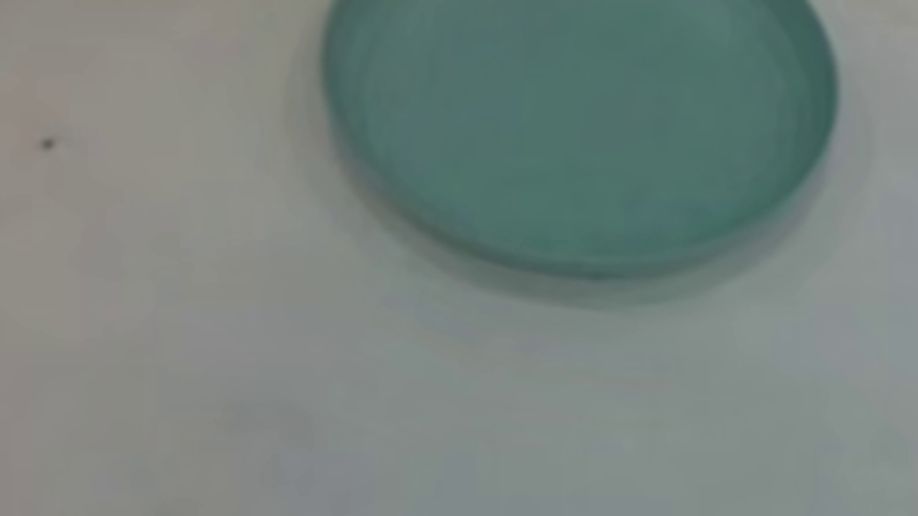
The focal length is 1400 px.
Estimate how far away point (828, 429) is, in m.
0.507
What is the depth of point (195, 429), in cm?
48.4
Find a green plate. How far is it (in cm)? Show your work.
Location: (574, 75)
Edge pixels: (327, 83), (835, 83)
Apparent size = 835 - 327 = 508 px
Physical size ≈ 20.3 cm
Distance from the camera = focal length × physical size / apparent size = 1400 × 20.3 / 508 = 55.9 cm
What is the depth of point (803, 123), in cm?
56.7
